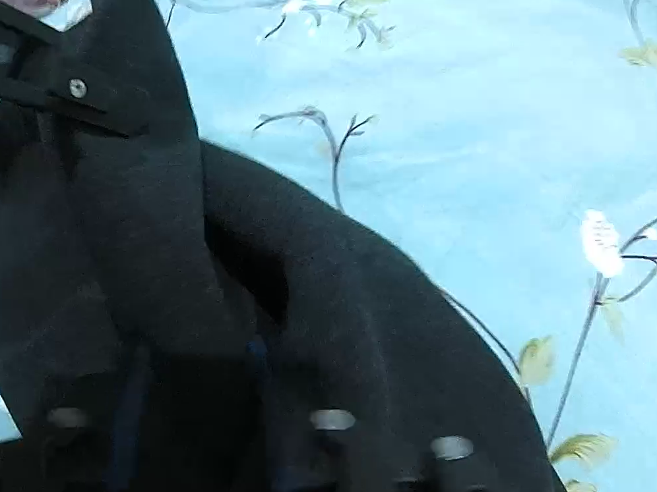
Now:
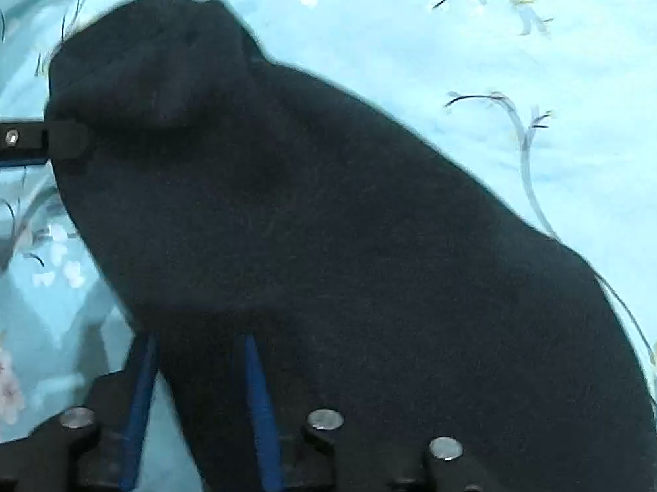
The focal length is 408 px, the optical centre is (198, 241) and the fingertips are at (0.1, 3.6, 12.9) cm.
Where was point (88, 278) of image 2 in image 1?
out of view
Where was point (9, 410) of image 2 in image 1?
out of view
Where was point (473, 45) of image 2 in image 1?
[299, 66]
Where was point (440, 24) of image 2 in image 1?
[268, 51]
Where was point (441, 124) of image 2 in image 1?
[245, 147]
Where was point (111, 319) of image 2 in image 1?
out of view
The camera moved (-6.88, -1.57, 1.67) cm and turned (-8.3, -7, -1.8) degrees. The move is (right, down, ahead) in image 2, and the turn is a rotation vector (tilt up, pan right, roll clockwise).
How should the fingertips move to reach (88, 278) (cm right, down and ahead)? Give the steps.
Same point in image 1: out of view, so can't triangulate
Depth by eye ≈ 21.1 cm
Right of the camera = (x − centre x) × depth ÷ focal length = (88 − 198) × 21.1 ÷ 408 = -5.7 cm
Down from the camera = (y − centre y) × depth ÷ focal length = (278 − 241) × 21.1 ÷ 408 = 1.9 cm
Offset = (right, down, depth) − fingertips = (-5.7, 1.9, 21.1) − (0.1, 3.6, 12.9) = (-5.8, -1.7, 8.2) cm
If I closed now, would that point be between the fingertips? no
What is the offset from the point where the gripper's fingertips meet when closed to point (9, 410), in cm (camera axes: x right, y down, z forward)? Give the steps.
Same point in image 1: out of view, so can't triangulate
Depth by eye ≈ 20.3 cm
Right of the camera ≈ -10.9 cm
Down from the camera ≈ 9.8 cm
Offset = (right, down, depth) − fingertips = (-10.9, 9.8, 20.3) − (0.1, 3.6, 12.9) = (-11.0, 6.2, 7.4) cm
If I closed now, would that point be between the fingertips? no
